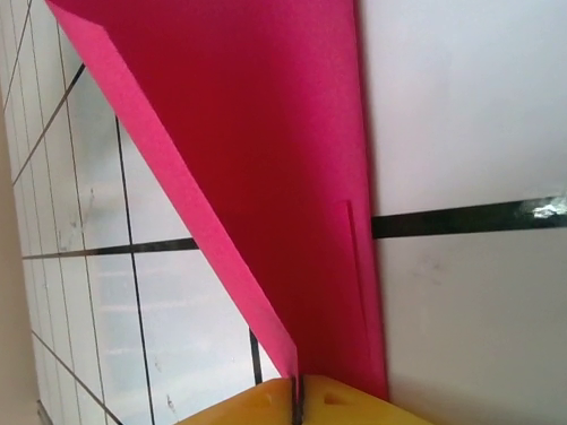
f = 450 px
The estimated depth of the point at (x=134, y=261) from the camera is 200 millimeters.
Between the point at (x=19, y=306) and the point at (x=180, y=413), the distance is 578 millimeters.
The real-world distance between the point at (x=318, y=45) and the point at (x=386, y=79) is approximately 14 millimeters.
The z-distance from the camera to the point at (x=180, y=413) is 170 millimeters.
Of the point at (x=318, y=45) and the point at (x=19, y=306), the one in front from the camera's view is the point at (x=318, y=45).
Along the camera's viewing axis, the point at (x=386, y=79) is 77 millimeters out.
Judging by eye, the point at (x=424, y=45) is 71 millimeters from the camera.
The camera sees the point at (x=265, y=20) at a depth of 82 millimeters.
